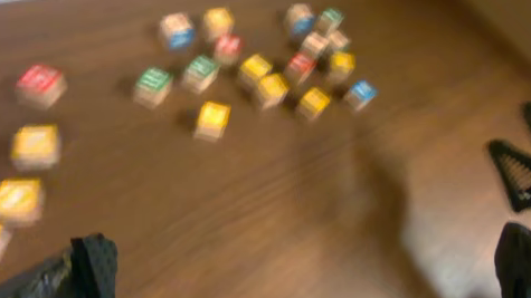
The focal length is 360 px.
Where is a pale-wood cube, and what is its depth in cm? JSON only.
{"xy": [153, 85], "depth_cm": 45.1}
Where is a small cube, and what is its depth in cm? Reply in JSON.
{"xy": [212, 118], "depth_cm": 45.3}
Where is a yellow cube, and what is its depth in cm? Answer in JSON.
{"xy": [17, 200], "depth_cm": 33.4}
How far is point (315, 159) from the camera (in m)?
0.510
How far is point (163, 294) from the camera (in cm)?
36.0
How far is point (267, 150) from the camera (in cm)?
49.2
